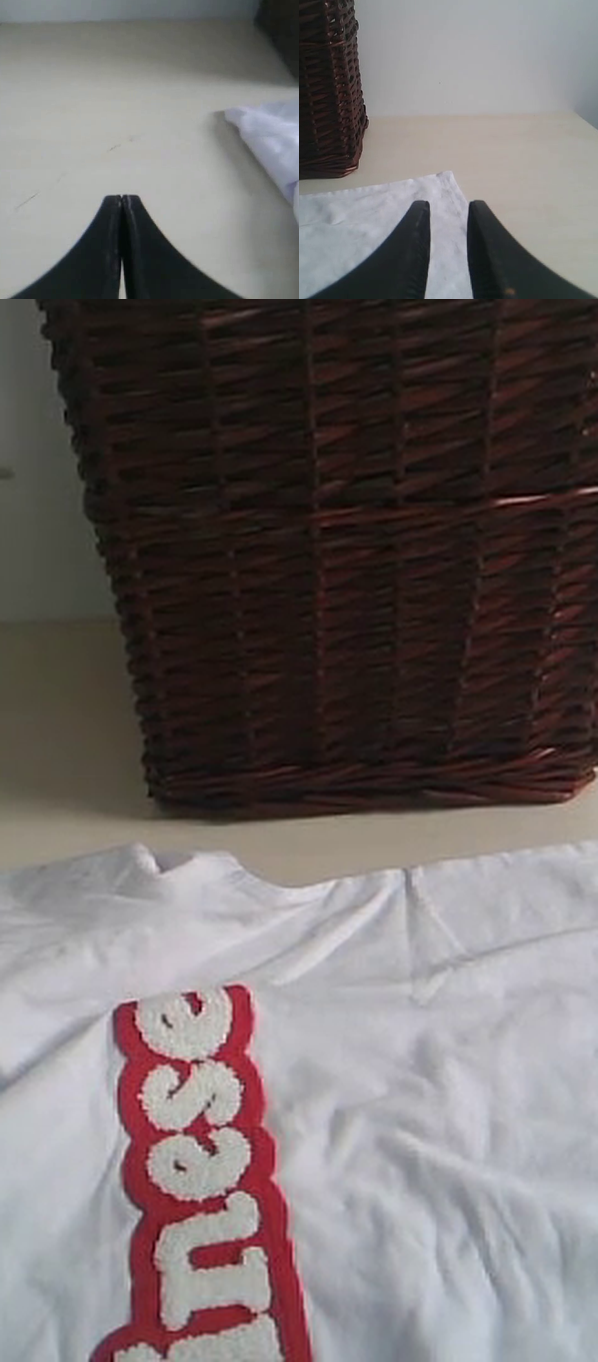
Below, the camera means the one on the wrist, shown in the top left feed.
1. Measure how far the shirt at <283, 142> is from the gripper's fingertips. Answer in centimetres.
27.4 centimetres, roughly.
